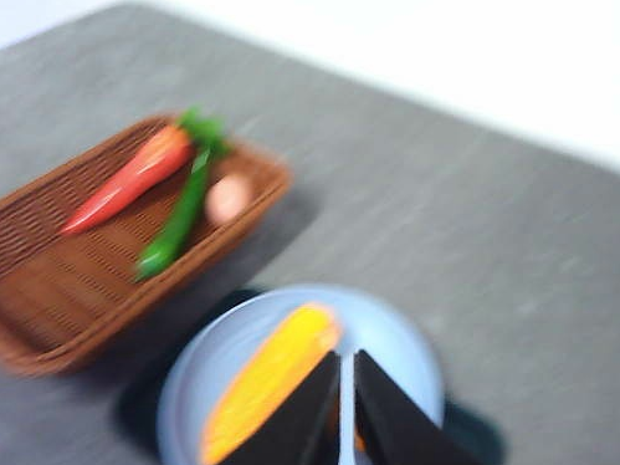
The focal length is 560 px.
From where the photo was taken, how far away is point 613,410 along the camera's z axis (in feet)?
1.438

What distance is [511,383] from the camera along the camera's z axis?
1.497 feet

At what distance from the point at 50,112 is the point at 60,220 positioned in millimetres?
256

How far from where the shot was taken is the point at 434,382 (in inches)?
17.19

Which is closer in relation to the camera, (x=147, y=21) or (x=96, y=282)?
(x=96, y=282)

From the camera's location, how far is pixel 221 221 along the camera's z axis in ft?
1.771

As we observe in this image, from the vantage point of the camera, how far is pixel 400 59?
77.2 cm

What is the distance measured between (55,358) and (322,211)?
30.5cm

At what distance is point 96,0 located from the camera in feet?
3.445

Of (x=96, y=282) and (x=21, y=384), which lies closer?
(x=21, y=384)

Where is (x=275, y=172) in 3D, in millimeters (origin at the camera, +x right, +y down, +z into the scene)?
(-34, -60, 559)

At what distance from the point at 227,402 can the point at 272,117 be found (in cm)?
44.8

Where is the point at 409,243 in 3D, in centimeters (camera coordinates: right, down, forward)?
(10.4, 1.1, 57.9)

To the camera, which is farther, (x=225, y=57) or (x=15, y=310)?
(x=225, y=57)

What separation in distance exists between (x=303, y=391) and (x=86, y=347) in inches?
13.94

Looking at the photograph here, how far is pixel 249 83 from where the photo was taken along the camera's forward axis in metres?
0.814

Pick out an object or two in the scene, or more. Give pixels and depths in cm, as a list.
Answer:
- basket [36,284]: 51.6 cm
- plate [404,346]: 45.2 cm
- corn [266,377]: 40.4 cm

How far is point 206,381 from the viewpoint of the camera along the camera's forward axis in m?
0.442
